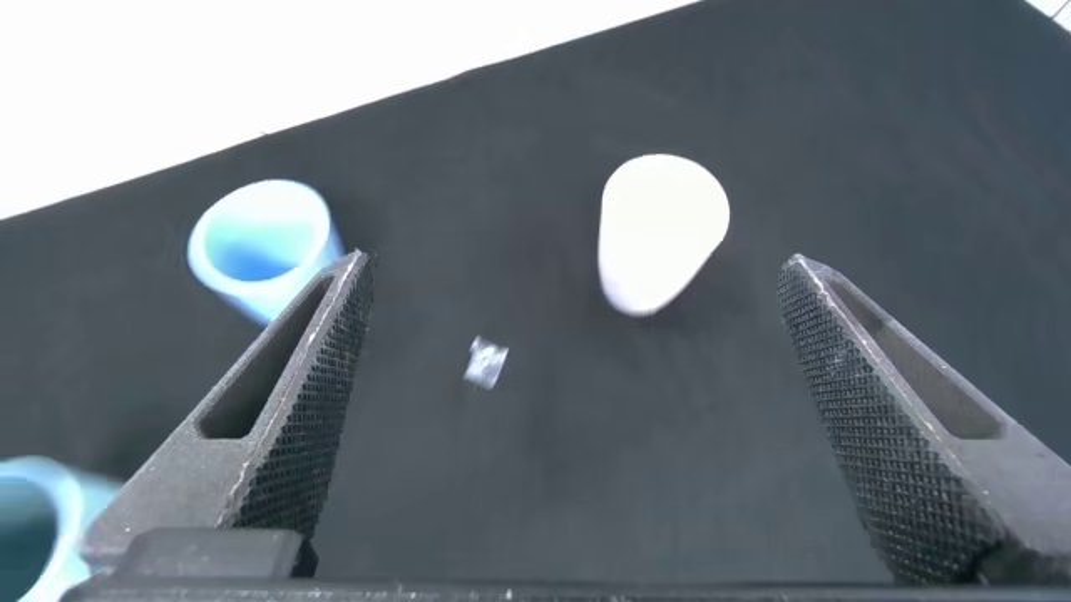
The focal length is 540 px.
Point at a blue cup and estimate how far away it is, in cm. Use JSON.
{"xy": [265, 241], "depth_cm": 36.7}
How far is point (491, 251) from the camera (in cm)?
42.8
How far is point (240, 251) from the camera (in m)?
0.354
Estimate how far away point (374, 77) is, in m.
0.489
